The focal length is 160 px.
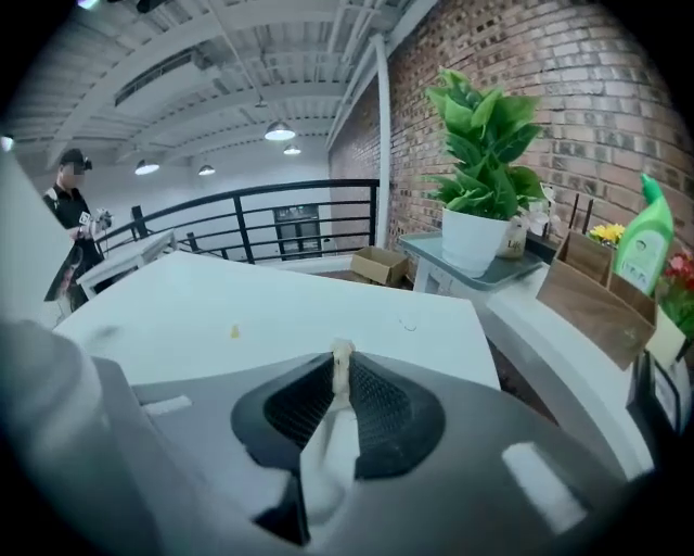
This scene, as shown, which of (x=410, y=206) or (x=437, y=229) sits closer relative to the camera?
(x=437, y=229)

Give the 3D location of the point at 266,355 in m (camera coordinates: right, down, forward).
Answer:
(-0.070, 0.078, 0.127)

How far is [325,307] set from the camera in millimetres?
187

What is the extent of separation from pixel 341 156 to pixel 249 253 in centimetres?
313.7

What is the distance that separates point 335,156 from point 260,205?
301.4cm

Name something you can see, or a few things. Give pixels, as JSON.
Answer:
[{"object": "tissue", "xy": [341, 353]}]

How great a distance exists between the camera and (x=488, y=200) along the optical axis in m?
0.148

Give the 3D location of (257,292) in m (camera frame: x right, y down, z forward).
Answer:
(-0.126, 0.035, 0.217)

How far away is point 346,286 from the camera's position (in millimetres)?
226

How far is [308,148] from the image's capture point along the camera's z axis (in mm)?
4746

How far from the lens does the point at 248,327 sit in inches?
6.16

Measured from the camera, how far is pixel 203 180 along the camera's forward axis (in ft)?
13.713

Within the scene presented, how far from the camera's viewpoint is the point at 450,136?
155 millimetres

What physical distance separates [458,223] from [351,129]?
127.05 inches

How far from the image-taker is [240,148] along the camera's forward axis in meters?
4.101

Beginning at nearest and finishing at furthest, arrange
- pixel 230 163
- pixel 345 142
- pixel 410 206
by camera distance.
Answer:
pixel 410 206, pixel 345 142, pixel 230 163

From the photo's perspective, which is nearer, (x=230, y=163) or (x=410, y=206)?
(x=410, y=206)

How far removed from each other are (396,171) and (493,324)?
5.128 ft
